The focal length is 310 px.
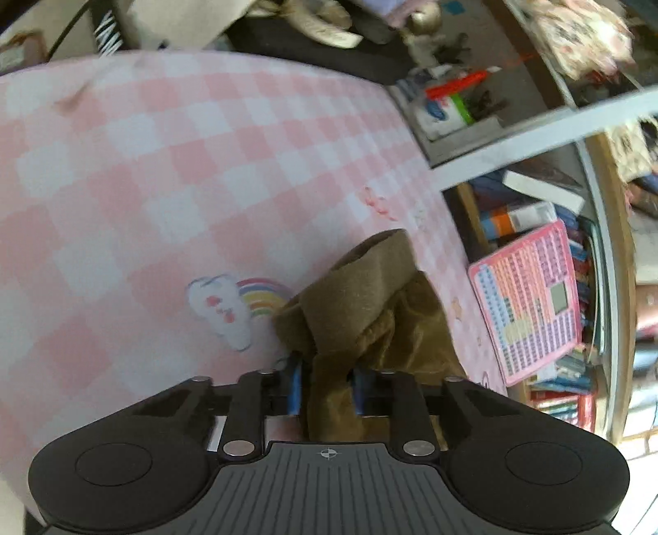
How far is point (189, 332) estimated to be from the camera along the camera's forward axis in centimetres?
12.2

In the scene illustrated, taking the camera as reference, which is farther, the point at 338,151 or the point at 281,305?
the point at 338,151

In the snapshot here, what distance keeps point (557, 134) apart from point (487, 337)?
0.368m

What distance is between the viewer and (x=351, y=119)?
29.3cm

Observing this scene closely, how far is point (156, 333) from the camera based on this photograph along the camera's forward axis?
11.0 centimetres

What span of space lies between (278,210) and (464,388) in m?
0.143

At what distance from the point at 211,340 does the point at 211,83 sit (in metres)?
0.160

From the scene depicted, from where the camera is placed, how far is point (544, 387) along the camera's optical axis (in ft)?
2.016

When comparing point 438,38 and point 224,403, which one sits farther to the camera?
point 438,38

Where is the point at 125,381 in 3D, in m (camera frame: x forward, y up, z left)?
(0.095, -0.038, 0.079)

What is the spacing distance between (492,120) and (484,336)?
1.253 ft

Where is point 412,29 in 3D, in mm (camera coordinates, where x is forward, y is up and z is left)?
(398, 454, -148)

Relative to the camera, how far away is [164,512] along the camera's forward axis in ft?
0.120

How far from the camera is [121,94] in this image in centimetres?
11.0

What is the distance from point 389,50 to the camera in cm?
34.3

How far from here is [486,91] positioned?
1.750ft

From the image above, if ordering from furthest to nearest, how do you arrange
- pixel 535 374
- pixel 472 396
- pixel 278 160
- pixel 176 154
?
1. pixel 535 374
2. pixel 278 160
3. pixel 176 154
4. pixel 472 396

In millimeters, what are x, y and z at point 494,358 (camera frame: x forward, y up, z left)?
(519, -144, -316)

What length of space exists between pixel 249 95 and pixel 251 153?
5.5cm

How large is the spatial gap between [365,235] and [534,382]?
2.059ft

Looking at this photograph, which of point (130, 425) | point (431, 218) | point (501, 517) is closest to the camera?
point (501, 517)

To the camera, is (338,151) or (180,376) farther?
(338,151)

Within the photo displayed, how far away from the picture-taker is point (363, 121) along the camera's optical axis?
12.41 inches
